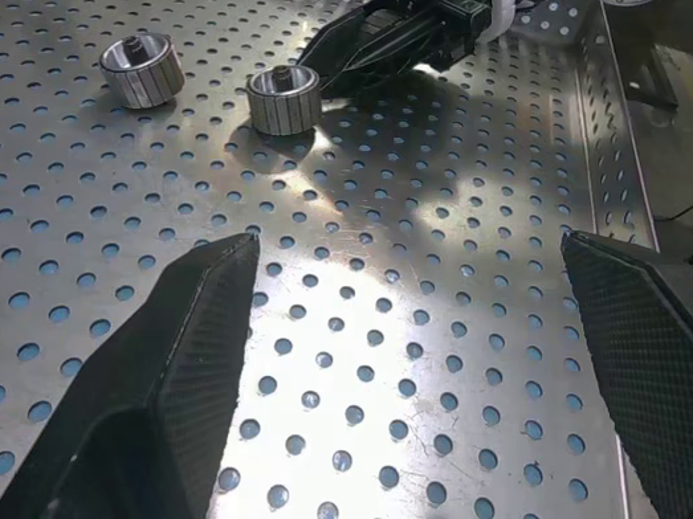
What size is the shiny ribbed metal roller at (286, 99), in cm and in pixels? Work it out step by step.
Real span ~ 3.3 cm
Endpoints: (249, 104), (319, 96)
Span in pixels = sqrt((319 - 249)**2 + (104 - 96)**2) = 70 px
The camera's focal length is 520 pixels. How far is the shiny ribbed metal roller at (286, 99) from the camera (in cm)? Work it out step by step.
Distance from the camera = focal length * real span / span in pixels = 520 * 3.3 / 70 = 24.5 cm
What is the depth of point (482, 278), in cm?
21.1
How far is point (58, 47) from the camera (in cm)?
27.3
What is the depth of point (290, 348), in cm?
17.8
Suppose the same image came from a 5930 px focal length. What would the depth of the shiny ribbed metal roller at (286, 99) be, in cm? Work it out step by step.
Distance from the camera = focal length * real span / span in pixels = 5930 * 3.3 / 70 = 279.6 cm
